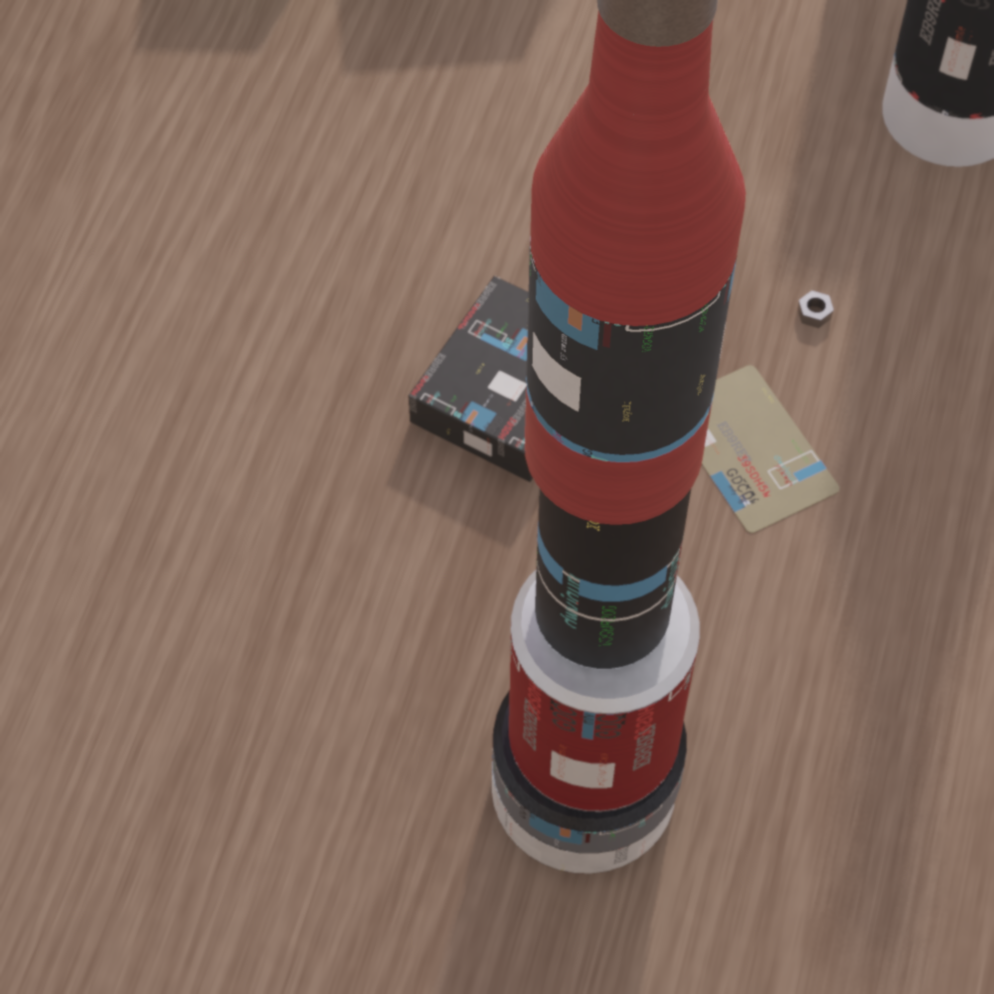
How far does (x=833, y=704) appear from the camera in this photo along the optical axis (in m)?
1.015

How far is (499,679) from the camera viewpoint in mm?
1021

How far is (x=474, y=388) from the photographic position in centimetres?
107.2

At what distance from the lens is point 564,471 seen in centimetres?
68.6

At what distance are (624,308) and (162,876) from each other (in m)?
0.475

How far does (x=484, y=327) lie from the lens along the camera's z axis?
109.0 centimetres

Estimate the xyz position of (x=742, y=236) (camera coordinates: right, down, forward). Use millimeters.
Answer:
(132, -141, 1152)

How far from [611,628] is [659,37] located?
312mm

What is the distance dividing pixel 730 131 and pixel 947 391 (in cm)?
19.9

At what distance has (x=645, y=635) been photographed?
0.805 metres

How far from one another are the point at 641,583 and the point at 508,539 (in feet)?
0.984

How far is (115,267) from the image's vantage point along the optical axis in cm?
114.1

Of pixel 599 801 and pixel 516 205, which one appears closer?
pixel 599 801

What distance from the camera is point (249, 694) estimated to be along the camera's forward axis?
101.7 centimetres

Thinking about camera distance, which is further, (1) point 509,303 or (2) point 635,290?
(1) point 509,303

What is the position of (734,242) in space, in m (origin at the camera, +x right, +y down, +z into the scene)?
(0.066, -0.071, 0.597)
